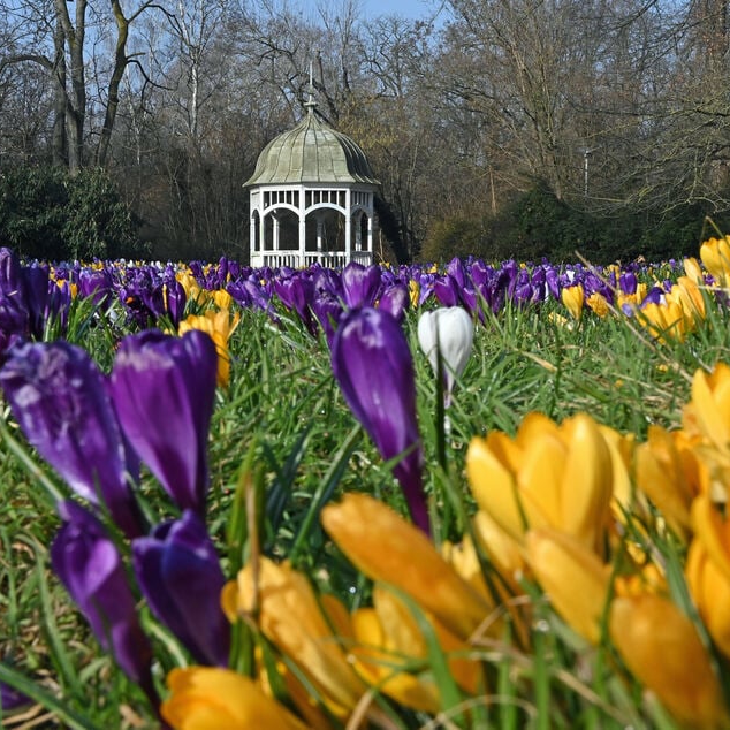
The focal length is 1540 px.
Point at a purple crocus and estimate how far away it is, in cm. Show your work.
Location: (383, 395)
Opposite edges: (356, 310), (427, 533)
Span in pixels = √((427 - 356)² + (533 - 310)²) = 234 px
Physical span ≈ 7.3 cm
Distance = focal length × physical span / span in pixels = 1540 × 7.3 / 234 = 48.0 cm
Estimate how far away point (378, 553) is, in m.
0.467
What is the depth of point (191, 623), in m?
0.472
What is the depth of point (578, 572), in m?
0.465
